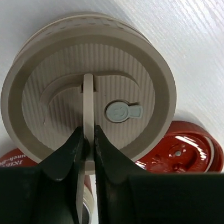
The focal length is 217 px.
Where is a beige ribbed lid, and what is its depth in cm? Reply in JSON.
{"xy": [139, 83], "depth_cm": 13.9}
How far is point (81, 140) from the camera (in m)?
0.117
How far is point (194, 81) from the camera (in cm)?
20.6
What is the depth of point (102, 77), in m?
0.130
